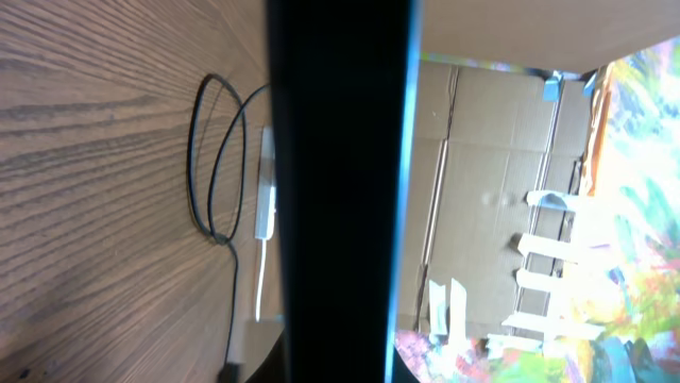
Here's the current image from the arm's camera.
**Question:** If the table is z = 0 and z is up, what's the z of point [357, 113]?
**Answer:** Point [357, 113] is 14.3cm above the table.

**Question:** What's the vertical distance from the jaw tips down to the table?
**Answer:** The tool tip's height over the table is 14.5cm.

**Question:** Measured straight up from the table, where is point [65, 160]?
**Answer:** Measured up from the table, point [65, 160] is at 0.0cm.

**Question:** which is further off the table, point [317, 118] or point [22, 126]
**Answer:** The one that's higher is point [317, 118].

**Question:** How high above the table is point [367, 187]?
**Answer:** Relative to the table, the height of point [367, 187] is 14.6cm.

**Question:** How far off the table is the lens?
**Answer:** The camera is 14.2cm above the table.

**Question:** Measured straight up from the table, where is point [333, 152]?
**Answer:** Relative to the table, the height of point [333, 152] is 14.0cm.

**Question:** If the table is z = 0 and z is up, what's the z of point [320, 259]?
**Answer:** Relative to the table, the height of point [320, 259] is 14.0cm.

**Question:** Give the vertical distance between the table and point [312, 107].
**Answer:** Point [312, 107] is 13.7cm above the table.

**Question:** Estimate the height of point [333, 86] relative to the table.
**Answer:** Point [333, 86] is 14.0cm above the table.

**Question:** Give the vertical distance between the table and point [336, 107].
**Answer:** Measured up from the table, point [336, 107] is at 14.0cm.

